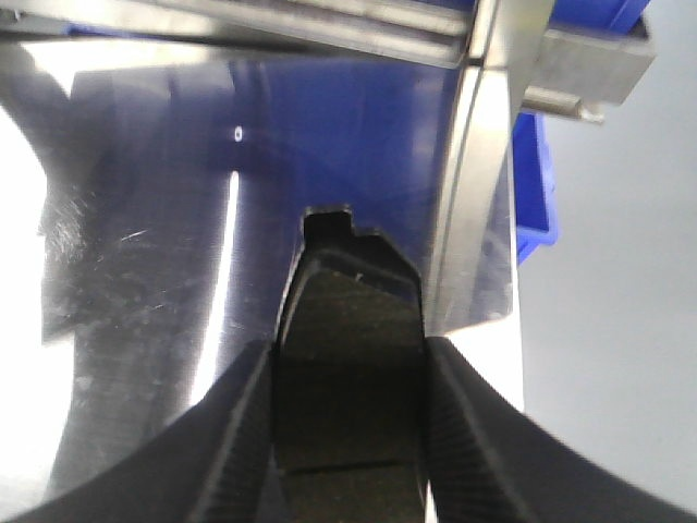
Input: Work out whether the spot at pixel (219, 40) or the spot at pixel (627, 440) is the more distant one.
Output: It's the spot at pixel (627, 440).
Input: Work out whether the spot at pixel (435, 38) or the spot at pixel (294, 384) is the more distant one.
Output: It's the spot at pixel (435, 38).
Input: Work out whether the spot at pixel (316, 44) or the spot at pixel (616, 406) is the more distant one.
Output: It's the spot at pixel (616, 406).
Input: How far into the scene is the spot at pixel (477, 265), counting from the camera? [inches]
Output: Roughly 15.4 inches from the viewpoint.
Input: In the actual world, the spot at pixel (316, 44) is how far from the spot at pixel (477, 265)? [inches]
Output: That's roughly 11.9 inches.
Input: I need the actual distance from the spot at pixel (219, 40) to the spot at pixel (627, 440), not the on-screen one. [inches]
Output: Best guess: 44.3 inches.
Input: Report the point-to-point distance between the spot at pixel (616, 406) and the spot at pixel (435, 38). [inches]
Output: ~38.5 inches
